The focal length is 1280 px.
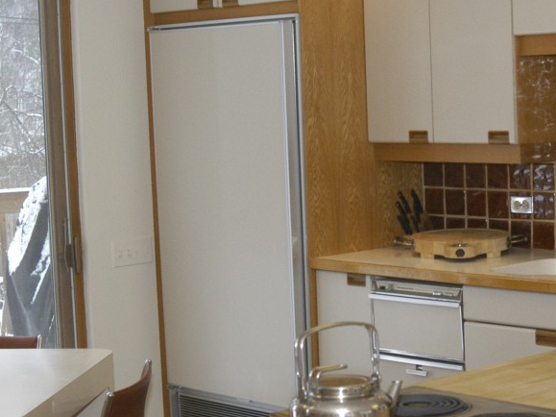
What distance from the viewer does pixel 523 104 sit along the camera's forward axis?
16.4ft

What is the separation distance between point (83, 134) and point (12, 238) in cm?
55

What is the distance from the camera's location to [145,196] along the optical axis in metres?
5.88

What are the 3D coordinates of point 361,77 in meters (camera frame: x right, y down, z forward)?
(0.36, -0.56, 5.47)

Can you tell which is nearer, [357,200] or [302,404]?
[302,404]

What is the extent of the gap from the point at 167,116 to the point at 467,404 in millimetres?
3139

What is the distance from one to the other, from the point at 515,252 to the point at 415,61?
2.96ft

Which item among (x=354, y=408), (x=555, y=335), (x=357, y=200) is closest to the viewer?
(x=354, y=408)

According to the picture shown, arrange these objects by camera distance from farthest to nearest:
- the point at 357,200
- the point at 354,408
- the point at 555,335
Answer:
1. the point at 357,200
2. the point at 555,335
3. the point at 354,408

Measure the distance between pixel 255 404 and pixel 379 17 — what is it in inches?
68.1

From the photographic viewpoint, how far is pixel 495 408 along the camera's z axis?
2822mm

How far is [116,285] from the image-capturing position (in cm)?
579

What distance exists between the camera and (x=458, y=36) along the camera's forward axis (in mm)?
5124

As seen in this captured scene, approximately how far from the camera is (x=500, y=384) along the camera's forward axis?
3121 millimetres

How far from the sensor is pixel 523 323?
181 inches

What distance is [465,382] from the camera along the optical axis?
3.19 metres

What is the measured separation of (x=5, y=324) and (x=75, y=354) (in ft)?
4.78

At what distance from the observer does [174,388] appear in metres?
5.91

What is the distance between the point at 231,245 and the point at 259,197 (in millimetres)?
276

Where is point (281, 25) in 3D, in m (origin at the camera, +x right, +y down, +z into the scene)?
(0.02, -0.74, 5.26)

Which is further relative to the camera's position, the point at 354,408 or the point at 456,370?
the point at 456,370

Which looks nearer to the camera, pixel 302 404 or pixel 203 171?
pixel 302 404

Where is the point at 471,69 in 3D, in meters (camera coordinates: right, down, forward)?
(0.77, -0.55, 5.09)
